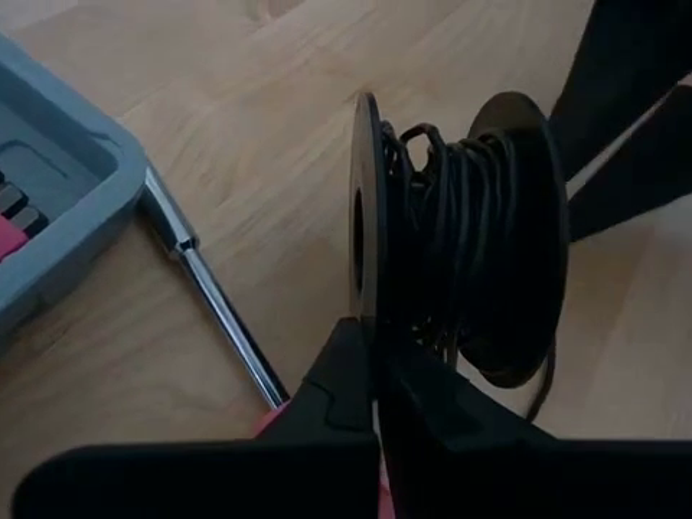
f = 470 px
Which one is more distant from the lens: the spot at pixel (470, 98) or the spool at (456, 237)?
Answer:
spot at pixel (470, 98)
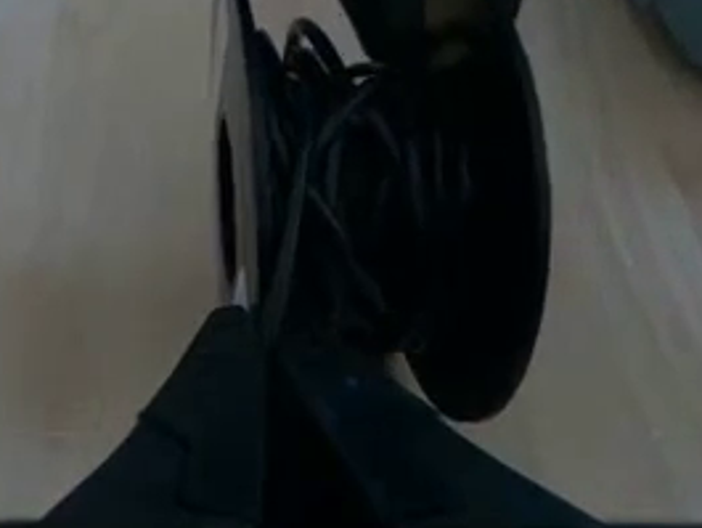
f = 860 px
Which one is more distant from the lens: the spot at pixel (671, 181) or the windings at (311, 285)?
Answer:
spot at pixel (671, 181)
